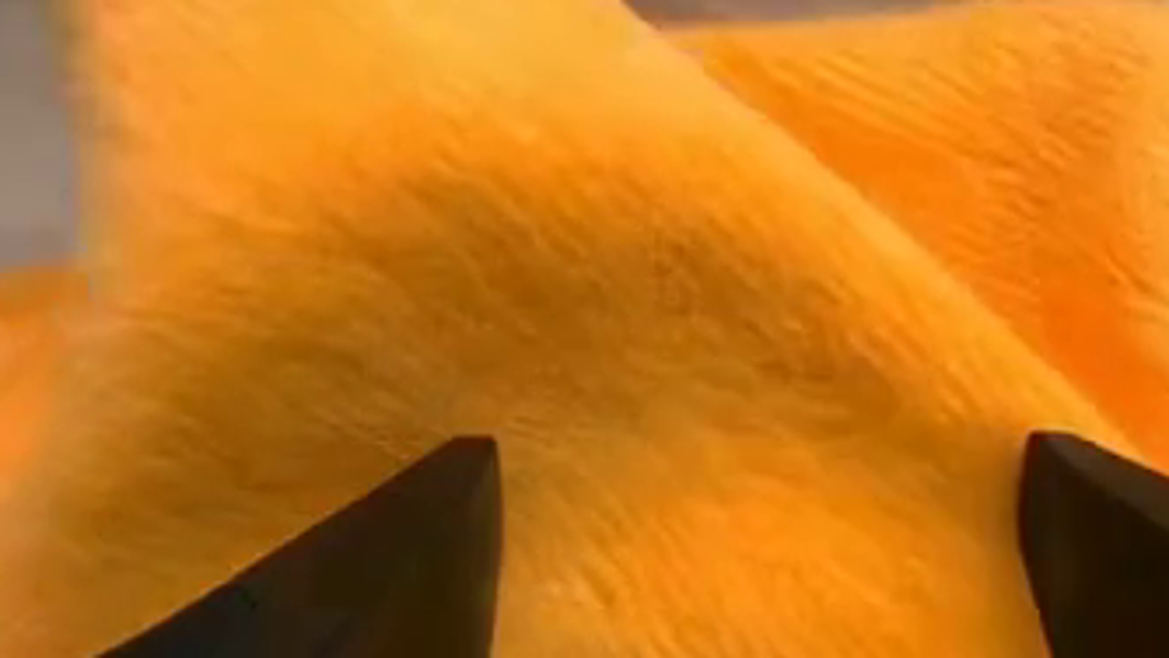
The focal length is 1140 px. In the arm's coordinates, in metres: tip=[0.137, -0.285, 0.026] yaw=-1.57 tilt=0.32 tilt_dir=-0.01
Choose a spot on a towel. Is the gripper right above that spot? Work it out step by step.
Towel: pixel (754, 264)
Spot straight below the gripper: (775, 475)
Error right in the picture ≈ -0.003 m
Error up in the picture ≈ 0.021 m
Picture right, in the arm's axes = (cos(yaw), sin(yaw)) = (cos(-1.57), sin(-1.57)) = (0.001, -1.000)
Picture up, in the arm's axes = (-sin(yaw), cos(yaw)) = (1.000, 0.001)
Move = error right × picture right + error up × picture up = -0.003 × (0.001, -1.000) + 0.021 × (1.000, 0.001) = (0.021, 0.003) m
Target = tip + move = (0.137, -0.285) + (0.021, 0.003) = (0.158, -0.282) m
Distance to move = √(0.021² + 0.003²) = 0.021 m
Lined up (within 0.02 m)? 0.021 ≥ 0.02, so no
